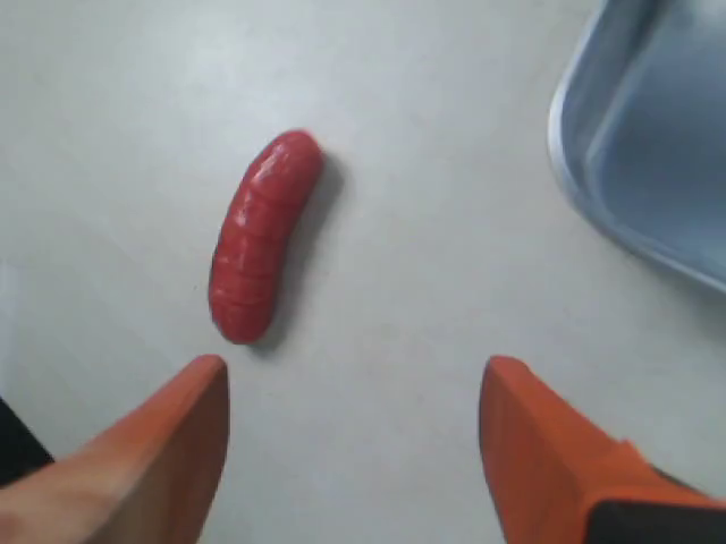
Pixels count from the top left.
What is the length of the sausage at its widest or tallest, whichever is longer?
It comes to about 9.1 centimetres.
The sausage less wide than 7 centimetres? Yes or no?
yes
